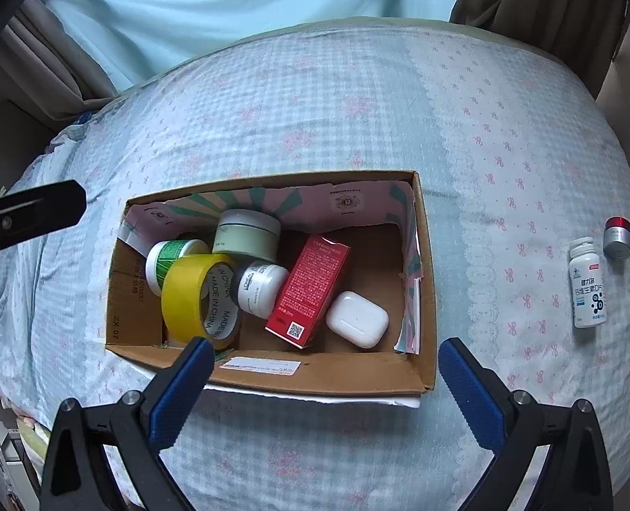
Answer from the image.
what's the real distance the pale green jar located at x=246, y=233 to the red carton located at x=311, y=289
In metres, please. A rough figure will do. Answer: 0.08 m.
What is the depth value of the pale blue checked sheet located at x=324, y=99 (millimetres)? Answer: 339 mm.
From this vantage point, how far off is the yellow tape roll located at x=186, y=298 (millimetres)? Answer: 203 mm.
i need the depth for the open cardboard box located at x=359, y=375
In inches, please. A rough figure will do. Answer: 7 in.
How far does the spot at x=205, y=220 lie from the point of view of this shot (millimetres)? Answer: 276 mm.
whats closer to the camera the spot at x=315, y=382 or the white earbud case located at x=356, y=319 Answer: The spot at x=315, y=382.
